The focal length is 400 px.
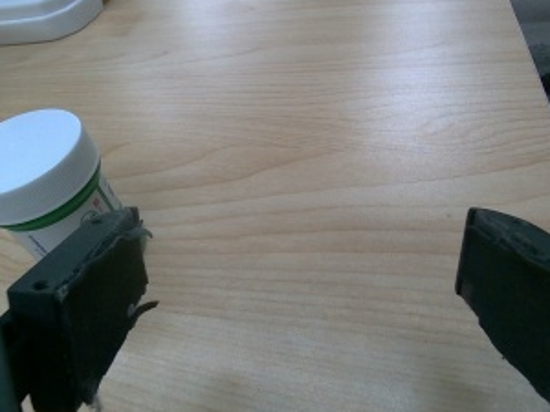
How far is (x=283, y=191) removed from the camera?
0.16 metres

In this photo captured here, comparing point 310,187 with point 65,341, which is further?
point 310,187

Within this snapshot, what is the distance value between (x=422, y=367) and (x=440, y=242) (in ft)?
0.14

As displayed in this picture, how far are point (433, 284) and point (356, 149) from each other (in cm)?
7.1

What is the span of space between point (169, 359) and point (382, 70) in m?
0.17

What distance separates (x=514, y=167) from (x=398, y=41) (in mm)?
114

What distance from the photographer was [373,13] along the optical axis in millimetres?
261

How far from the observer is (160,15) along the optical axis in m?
0.31

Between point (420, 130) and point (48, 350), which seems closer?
point (48, 350)

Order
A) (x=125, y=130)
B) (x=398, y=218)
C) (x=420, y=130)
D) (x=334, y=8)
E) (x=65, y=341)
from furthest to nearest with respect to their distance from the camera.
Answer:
(x=334, y=8) → (x=125, y=130) → (x=420, y=130) → (x=398, y=218) → (x=65, y=341)

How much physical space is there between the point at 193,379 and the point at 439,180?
114 mm

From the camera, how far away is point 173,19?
302mm

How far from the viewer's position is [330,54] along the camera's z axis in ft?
0.76

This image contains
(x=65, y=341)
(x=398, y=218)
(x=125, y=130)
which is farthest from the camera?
(x=125, y=130)

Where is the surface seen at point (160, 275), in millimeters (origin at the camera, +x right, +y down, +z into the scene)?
(-42, 25, 144)

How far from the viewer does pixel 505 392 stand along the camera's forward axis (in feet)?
0.34

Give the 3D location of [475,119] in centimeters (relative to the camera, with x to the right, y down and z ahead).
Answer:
(8.9, -3.8, 17.7)

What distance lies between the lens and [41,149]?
0.380ft

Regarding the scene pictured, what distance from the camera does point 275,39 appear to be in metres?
0.26

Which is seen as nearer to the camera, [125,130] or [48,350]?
[48,350]

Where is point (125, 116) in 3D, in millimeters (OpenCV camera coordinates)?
(-82, -50, 219)

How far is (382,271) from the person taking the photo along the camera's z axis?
0.13 metres
